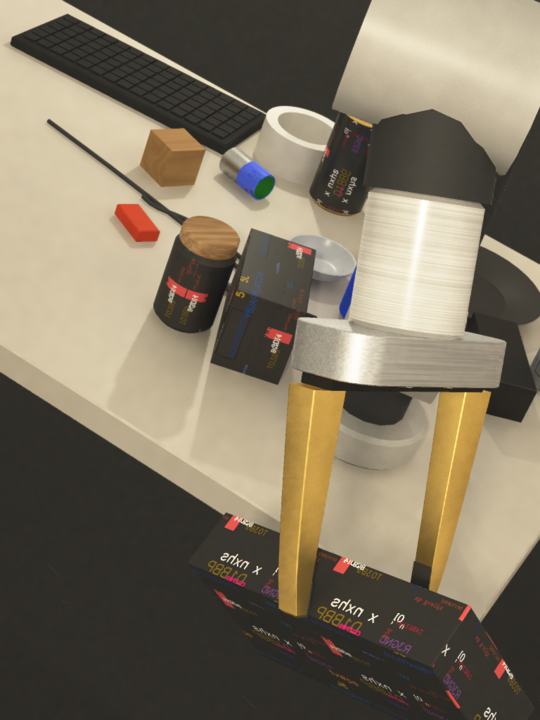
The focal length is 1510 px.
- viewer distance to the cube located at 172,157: 1.64 metres
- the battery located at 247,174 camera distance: 1.70 metres
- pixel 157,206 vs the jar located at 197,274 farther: pixel 157,206
